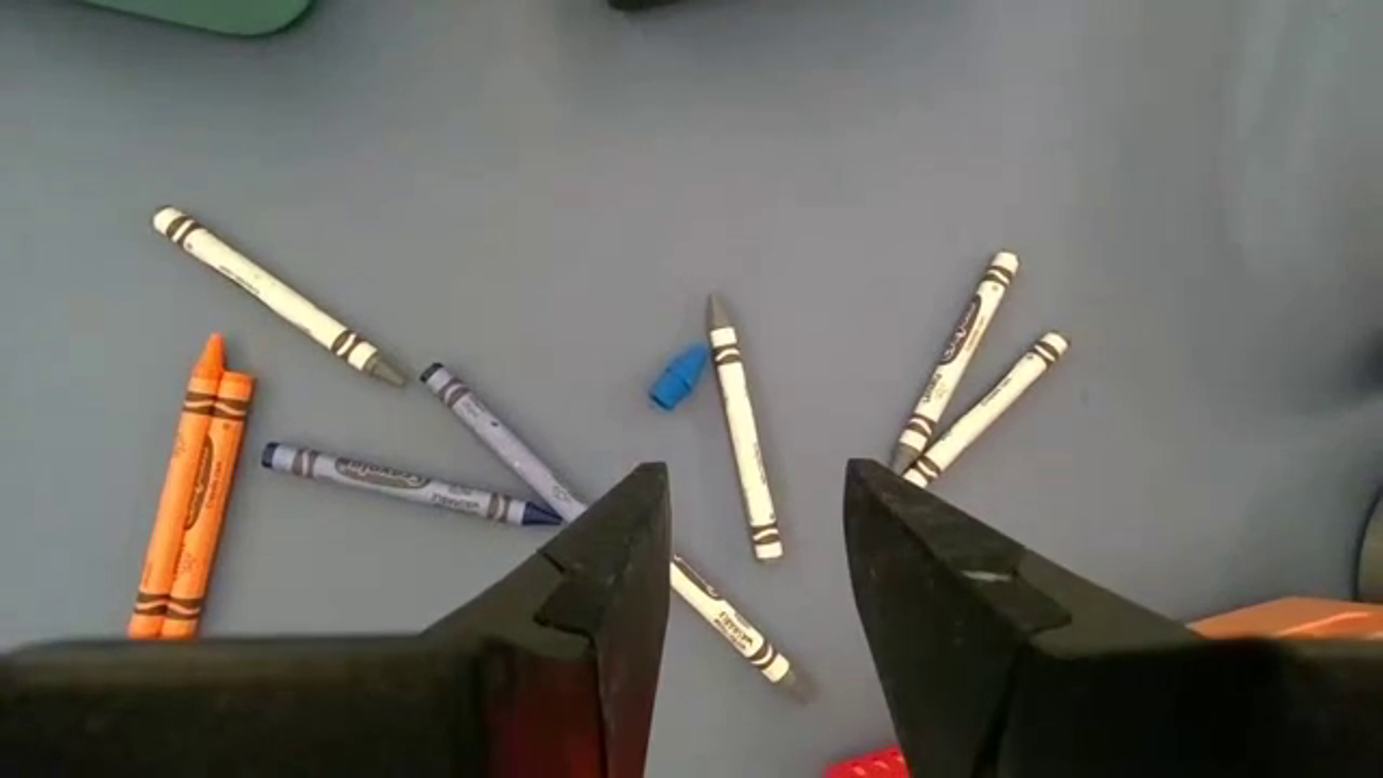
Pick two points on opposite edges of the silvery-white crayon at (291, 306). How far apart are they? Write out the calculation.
Physical size ≈ 9.1 cm
Opposite edges: (156, 212), (403, 384)
Size in pixels = sqrt((403 - 156)^2 + (384 - 212)^2) = 301 px
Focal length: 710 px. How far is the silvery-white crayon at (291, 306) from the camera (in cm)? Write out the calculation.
Distance = focal length * physical size / size in pixels = 710 * 9.1 / 301 = 21.5 cm
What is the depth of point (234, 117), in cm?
22.6
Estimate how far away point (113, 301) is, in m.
0.217
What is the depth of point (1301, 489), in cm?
26.2
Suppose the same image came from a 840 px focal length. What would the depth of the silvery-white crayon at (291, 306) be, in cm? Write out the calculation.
Distance = focal length * physical size / size in pixels = 840 * 9.1 / 301 = 25.4 cm
